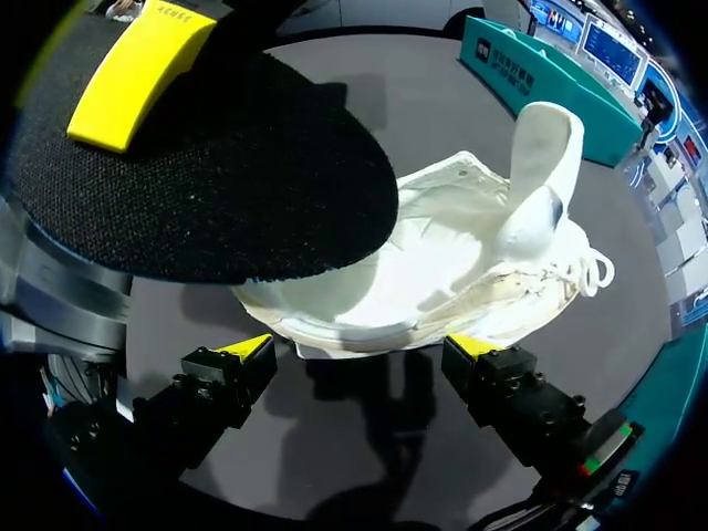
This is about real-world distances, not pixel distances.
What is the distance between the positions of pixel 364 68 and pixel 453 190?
1.412ft

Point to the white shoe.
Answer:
[443,282]

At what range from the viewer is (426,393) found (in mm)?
158

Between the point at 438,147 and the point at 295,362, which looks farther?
the point at 438,147

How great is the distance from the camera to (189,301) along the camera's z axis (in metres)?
0.198

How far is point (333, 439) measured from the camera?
14.6 centimetres

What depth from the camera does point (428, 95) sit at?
0.313m

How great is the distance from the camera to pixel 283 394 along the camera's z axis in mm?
163

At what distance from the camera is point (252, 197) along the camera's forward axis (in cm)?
5.4

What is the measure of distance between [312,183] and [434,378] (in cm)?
17.0

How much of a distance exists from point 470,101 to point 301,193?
40.6 cm

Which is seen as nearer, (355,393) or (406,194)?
(406,194)

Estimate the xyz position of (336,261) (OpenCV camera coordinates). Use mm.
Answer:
(-7, 2, 71)

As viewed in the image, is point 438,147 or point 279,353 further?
point 438,147

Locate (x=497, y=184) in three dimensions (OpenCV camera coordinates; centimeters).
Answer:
(7.5, -3.9, 10.8)

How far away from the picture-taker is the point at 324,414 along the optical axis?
156mm

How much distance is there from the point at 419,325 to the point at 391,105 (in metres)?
0.327

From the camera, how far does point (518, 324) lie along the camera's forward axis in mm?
127
